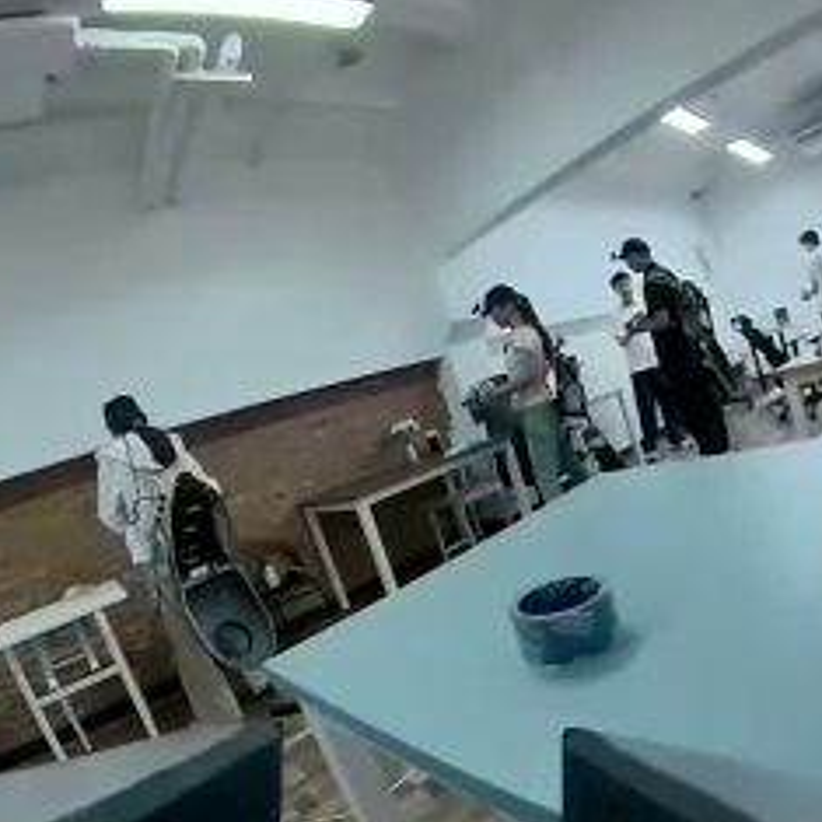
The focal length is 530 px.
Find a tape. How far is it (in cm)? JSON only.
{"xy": [564, 620], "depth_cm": 40.8}
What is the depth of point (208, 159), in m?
3.07
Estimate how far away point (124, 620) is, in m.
2.66
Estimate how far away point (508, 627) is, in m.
0.53
